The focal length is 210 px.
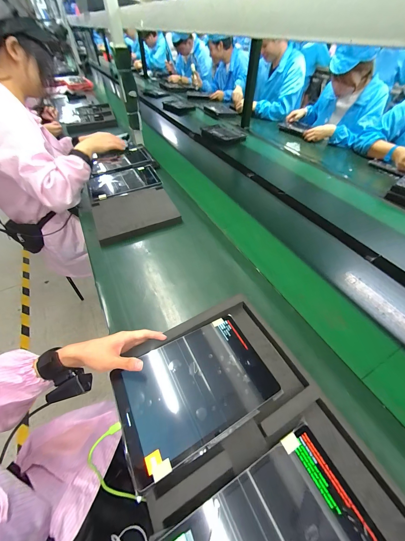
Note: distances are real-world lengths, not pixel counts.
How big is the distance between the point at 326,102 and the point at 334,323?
145.2 centimetres

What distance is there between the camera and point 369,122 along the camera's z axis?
1.11 m

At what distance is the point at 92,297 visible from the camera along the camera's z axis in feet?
4.35

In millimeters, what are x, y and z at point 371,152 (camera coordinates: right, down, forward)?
(831, -579, 1021)

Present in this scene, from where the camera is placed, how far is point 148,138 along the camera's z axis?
44.21 inches

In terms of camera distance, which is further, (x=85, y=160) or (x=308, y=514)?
(x=308, y=514)

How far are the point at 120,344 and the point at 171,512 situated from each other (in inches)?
8.86

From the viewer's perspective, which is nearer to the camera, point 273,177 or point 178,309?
point 178,309

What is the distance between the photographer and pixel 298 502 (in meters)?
1.07

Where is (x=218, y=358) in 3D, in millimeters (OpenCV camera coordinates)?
(29, 164, 389)

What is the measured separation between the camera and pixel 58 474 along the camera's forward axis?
37.5 cm

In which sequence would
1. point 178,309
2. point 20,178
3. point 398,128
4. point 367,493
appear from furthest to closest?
point 398,128, point 20,178, point 178,309, point 367,493

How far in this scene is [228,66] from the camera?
5.737 ft

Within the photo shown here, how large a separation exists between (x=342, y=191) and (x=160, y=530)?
1.10 m

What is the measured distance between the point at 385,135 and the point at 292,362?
1.27m

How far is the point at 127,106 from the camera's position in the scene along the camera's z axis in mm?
949

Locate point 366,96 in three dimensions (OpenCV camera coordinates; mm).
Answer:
(858, -910, 1089)

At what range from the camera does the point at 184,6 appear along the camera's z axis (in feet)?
1.44

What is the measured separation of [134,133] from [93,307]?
102.1 centimetres

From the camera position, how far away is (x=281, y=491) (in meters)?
1.14

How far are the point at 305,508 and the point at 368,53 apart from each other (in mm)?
2198

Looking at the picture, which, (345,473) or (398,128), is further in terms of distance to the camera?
(398,128)

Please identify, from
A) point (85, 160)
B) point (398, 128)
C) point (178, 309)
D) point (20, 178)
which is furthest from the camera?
point (398, 128)
